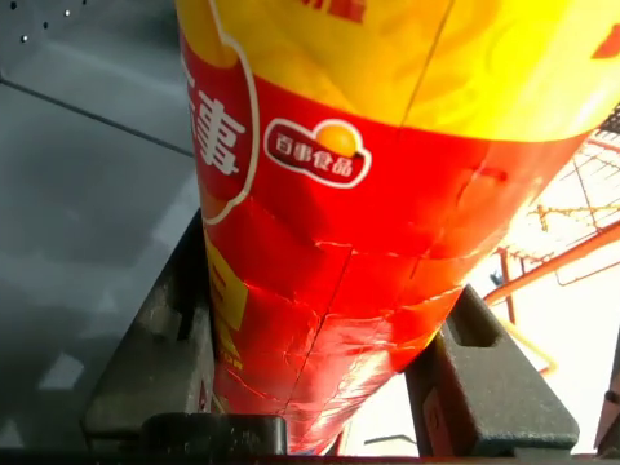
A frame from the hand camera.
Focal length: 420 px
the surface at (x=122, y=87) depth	11.7 in
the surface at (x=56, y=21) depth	11.9 in
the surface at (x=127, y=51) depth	12.7 in
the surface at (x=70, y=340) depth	7.2 in
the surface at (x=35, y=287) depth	7.6 in
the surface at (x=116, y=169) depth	9.8 in
